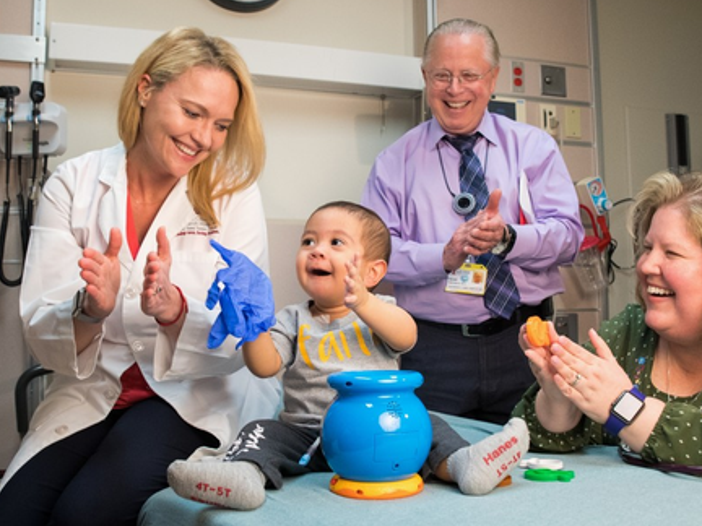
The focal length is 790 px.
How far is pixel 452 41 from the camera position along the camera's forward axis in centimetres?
262

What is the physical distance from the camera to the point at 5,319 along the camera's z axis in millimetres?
2873

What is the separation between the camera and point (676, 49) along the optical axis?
435cm

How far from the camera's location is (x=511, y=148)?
268 centimetres

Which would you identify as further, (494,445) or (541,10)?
(541,10)

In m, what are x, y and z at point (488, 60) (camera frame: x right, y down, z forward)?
(0.45, -0.67, 2.61)

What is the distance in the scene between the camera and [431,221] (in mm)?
2627

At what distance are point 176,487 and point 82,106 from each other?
2.32 m

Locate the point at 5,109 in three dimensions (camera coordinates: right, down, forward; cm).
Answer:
(-126, -56, 285)

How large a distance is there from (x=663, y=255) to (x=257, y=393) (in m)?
0.98

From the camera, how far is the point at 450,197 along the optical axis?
2.64m

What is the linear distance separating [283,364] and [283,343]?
4 centimetres

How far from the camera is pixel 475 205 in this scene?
2.56 meters

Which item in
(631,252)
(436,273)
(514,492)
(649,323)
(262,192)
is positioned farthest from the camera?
(631,252)

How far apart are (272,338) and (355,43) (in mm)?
2326

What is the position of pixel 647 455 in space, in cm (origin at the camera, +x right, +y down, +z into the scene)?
(51, 33, 138)

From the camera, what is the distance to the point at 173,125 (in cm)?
185

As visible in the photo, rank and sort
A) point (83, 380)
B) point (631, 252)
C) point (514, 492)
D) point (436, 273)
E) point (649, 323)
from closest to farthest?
point (514, 492) < point (649, 323) < point (83, 380) < point (436, 273) < point (631, 252)

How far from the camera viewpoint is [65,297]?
174cm

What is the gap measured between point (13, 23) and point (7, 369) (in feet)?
4.24

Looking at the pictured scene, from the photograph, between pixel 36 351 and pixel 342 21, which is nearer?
pixel 36 351

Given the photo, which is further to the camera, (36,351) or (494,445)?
(36,351)

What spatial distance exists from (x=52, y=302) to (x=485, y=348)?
1.27m
